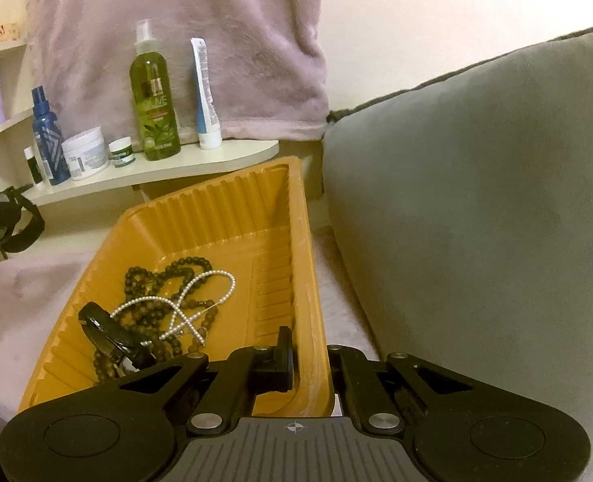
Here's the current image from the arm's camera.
What's the camera depth reading for point 289,54? Tell me briefly.
Answer:
31.7 cm or so.
Distance of point 72,166 from camera < 14 cm? (Y/N)
Answer:
N.
From this vantage point, how far off is point 379,59? Tell me briefly.
Answer:
Roughly 36.7 cm.
